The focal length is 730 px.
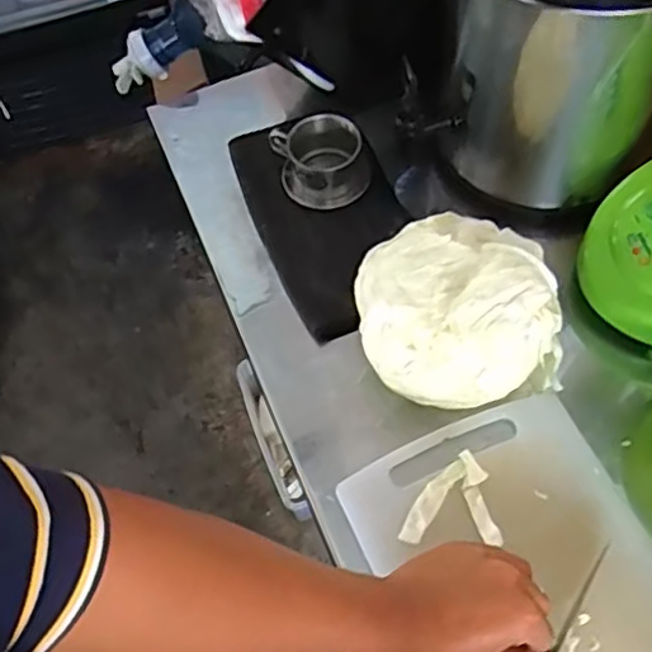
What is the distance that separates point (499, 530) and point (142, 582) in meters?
0.322

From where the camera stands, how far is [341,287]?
694 millimetres

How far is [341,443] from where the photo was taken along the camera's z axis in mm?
629

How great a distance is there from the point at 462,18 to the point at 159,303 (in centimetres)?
112.6

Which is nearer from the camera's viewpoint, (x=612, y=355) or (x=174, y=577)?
(x=174, y=577)

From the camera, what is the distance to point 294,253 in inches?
28.49

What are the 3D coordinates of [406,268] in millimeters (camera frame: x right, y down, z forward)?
(67, -48, 608)

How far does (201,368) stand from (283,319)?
0.873 metres

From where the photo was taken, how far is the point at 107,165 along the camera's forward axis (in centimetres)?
188.0

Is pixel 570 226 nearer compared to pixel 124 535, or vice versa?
pixel 124 535

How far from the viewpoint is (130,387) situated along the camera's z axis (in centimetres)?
155.3

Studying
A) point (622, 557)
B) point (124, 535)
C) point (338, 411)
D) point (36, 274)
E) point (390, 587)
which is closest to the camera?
point (124, 535)

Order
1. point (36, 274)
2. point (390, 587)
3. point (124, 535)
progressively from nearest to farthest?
point (124, 535), point (390, 587), point (36, 274)

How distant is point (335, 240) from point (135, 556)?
44.5 centimetres

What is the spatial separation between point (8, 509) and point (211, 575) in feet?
0.404

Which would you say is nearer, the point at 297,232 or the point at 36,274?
the point at 297,232

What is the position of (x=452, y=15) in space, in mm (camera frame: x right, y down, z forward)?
(113, -278, 657)

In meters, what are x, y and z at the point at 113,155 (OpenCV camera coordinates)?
(-0.546, -0.438, 1.864)

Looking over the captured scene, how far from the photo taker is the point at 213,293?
1.620 m

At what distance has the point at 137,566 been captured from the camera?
1.122 feet

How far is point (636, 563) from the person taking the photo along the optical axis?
561mm

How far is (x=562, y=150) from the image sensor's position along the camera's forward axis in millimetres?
689

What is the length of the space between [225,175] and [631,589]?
0.557 m
